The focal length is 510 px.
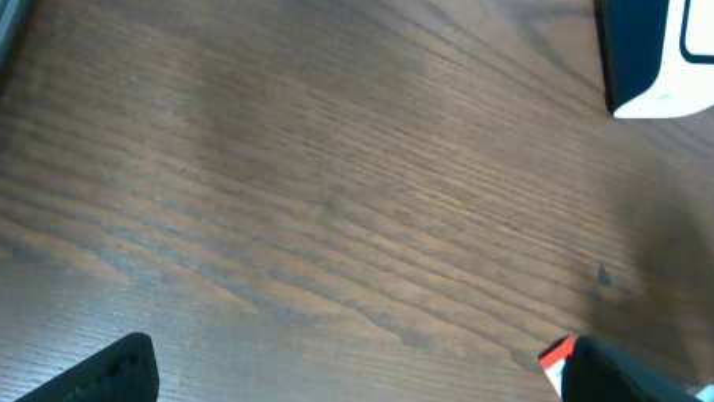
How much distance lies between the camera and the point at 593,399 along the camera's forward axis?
0.281ft

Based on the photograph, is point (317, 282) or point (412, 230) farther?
point (412, 230)

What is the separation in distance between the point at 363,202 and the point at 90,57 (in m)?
0.177

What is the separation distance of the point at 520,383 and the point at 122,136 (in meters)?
0.294

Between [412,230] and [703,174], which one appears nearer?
[412,230]

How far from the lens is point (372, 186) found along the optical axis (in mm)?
325

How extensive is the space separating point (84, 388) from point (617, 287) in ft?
1.263

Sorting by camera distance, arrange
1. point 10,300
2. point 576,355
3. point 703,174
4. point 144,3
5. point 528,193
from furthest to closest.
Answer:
point 703,174, point 528,193, point 144,3, point 10,300, point 576,355

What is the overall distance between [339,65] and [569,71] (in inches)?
7.25

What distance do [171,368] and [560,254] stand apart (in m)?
0.266

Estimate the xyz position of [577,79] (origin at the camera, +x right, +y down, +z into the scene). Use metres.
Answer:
(0.169, -0.093, 0.388)

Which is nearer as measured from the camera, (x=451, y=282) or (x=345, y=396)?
(x=345, y=396)

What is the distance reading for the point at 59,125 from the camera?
0.270m

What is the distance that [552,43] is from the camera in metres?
0.384

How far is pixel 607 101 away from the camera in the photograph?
395 mm

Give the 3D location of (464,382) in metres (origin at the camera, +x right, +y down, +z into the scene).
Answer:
(0.069, 0.116, 0.332)

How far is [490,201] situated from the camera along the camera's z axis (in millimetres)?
352

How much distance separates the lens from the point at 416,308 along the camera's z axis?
0.327m

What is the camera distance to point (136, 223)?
0.278 m

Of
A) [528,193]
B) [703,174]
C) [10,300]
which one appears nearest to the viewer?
[10,300]

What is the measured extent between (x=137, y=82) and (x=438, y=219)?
0.201 metres

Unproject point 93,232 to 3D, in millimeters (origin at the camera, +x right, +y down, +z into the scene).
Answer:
(-140, 17, 271)

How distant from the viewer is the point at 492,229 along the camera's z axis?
350mm
